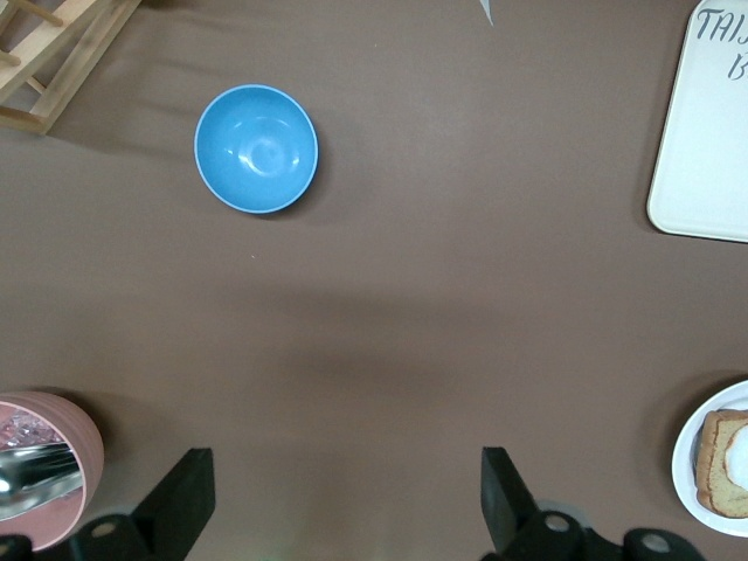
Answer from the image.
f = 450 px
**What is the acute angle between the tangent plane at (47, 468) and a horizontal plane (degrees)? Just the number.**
22

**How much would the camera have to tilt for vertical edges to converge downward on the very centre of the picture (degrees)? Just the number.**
10

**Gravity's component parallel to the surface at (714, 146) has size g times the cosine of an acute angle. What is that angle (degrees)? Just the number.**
90

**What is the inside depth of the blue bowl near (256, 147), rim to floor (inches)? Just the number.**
1.5

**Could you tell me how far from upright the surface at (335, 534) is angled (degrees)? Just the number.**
90

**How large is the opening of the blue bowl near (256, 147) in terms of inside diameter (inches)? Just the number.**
4.8

